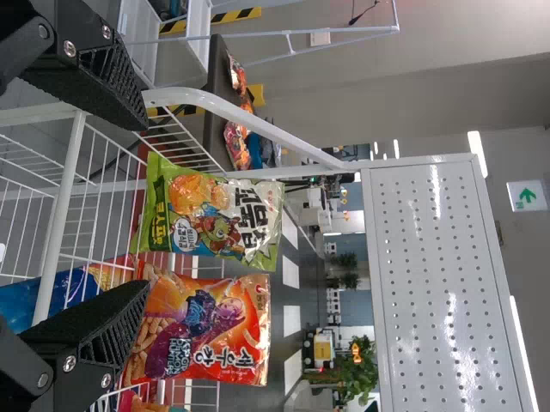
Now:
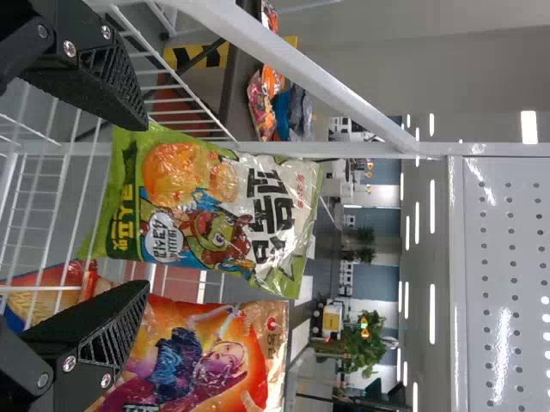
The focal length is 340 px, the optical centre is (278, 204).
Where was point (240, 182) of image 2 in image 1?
[230, 196]
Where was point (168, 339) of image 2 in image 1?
[194, 296]
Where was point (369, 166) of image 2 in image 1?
[343, 193]
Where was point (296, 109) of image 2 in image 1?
[266, 146]
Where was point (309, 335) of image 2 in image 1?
[302, 366]
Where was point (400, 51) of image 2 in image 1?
[350, 91]
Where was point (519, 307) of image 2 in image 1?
[408, 256]
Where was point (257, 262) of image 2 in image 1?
[245, 247]
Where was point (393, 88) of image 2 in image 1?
[349, 122]
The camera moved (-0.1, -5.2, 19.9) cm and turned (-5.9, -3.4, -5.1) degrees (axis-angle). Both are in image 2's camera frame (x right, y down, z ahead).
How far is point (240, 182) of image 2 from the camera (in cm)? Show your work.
Same point in image 1: (230, 196)
Lens distortion: small
With the camera's turn undone = (230, 196) rotated by (5.9, 3.4, 5.1) degrees = (253, 158)
Shift in y = 158 − 182 = -24 px
Pixels from centre = 158 − 204 = -46 px
Depth = (focal length × move down − pixels from centre × move ahead) / shift = (340 × (-5.2) − (-46) × 19.9) / (-24) = (-1768 − (-915.4)) / (-24) = -852.6 / (-24) = 35.5 cm
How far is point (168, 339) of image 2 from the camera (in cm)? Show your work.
Same point in image 1: (194, 296)
Lens distortion: small
With the camera's turn undone = (194, 296) rotated by (5.9, 3.4, 5.1) degrees = (211, 252)
Shift in y = 252 − 339 = -87 px
Pixels from centre = 252 − 204 = 48 px
Depth = (focal length × move down − pixels from centre × move ahead) / shift = (340 × (-5.2) − 48 × 19.9) / (-87) = (-1768 − 955.2) / (-87) = -2723.2 / (-87) = 31.3 cm
